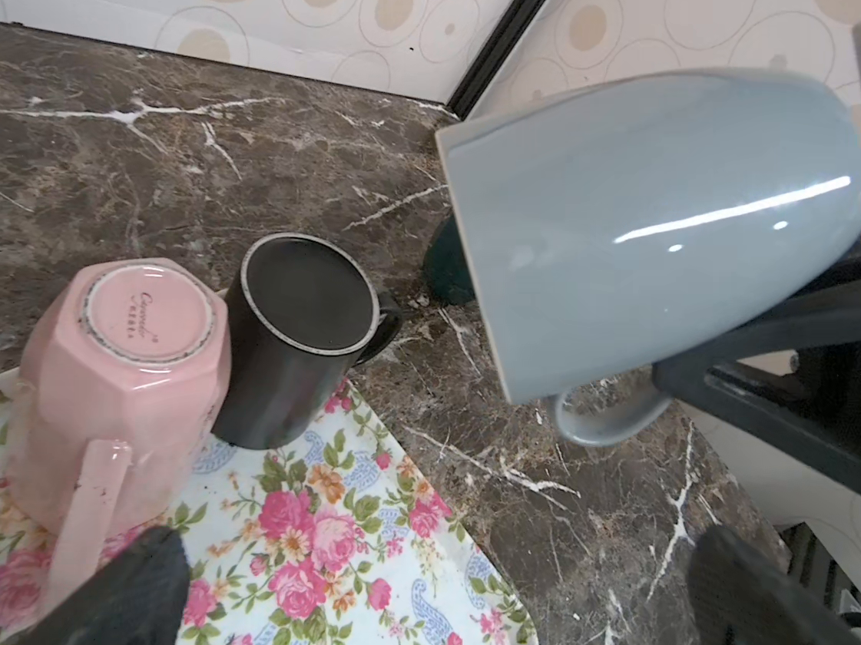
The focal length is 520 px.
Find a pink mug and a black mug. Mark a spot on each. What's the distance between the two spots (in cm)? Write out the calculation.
Pink mug: at (127, 354), depth: about 19.0 cm
Black mug: at (312, 322), depth: about 26.8 cm
Offset in the image plane: about 4.9 cm
Depth offset = 26.8 - 19.0 = 7.8 cm
Straight-line distance = sqrt(offset in the image plane^2 + depth offset^2) = sqrt(4.9^2 + 7.8^2) = 9.2 cm
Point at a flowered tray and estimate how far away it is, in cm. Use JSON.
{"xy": [352, 613], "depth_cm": 28.2}
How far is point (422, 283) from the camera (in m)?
0.502
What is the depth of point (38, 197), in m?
0.337
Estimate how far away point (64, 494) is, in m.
0.210
